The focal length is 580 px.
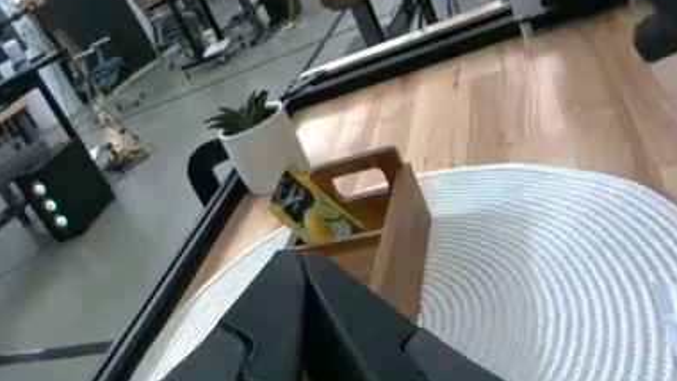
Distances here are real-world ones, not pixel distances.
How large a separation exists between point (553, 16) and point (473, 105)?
178 millimetres

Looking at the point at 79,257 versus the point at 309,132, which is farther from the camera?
the point at 79,257

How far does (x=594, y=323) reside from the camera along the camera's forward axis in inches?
12.18

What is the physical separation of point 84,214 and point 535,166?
3312mm

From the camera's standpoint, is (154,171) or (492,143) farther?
(154,171)

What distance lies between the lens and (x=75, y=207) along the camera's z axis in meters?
3.259

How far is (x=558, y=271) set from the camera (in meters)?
0.351

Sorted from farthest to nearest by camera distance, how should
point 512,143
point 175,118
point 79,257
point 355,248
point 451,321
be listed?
point 175,118 → point 79,257 → point 512,143 → point 355,248 → point 451,321

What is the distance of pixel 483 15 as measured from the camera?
2.493 ft

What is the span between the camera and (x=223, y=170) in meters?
0.715

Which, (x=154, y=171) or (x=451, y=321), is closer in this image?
(x=451, y=321)

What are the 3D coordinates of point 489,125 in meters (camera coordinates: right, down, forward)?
(0.134, -0.059, 0.549)

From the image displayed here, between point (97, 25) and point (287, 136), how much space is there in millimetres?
4513

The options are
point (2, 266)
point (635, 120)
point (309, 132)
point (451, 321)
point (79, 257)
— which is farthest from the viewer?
point (2, 266)

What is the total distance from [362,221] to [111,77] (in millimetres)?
4619

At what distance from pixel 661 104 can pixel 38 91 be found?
4273mm

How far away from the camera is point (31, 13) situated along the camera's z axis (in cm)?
395.8

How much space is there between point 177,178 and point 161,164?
1.414 ft

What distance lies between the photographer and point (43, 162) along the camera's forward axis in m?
3.139

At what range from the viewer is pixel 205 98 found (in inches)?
172.00

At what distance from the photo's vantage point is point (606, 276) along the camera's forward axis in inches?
13.16

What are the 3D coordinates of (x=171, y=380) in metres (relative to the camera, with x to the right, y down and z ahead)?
(-0.017, 0.020, 0.059)

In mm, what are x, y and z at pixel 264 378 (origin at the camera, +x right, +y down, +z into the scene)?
(-8, 20, 60)
